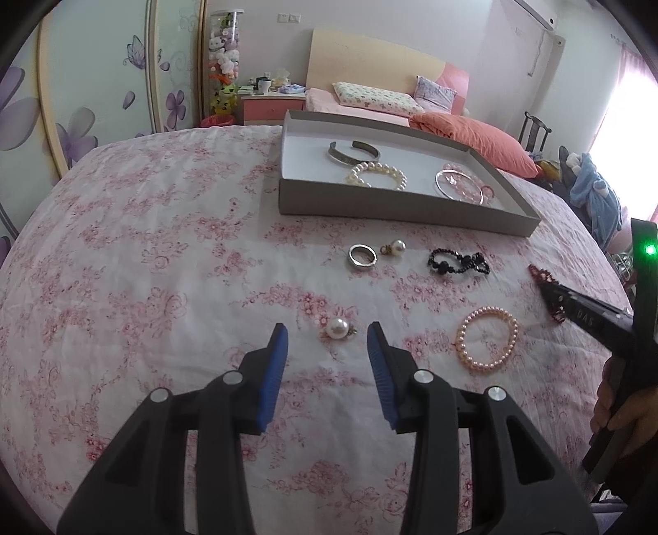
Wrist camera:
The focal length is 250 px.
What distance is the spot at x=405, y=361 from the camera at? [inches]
approx. 3.4 inches
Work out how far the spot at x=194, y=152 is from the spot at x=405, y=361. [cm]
approx. 32.6 centimetres
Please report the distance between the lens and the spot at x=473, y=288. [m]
approx. 0.189 metres
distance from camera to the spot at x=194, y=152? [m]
approx. 0.267 metres
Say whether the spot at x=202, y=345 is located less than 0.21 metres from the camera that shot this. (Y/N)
Y
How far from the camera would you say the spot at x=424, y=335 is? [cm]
approx. 15.5 centimetres
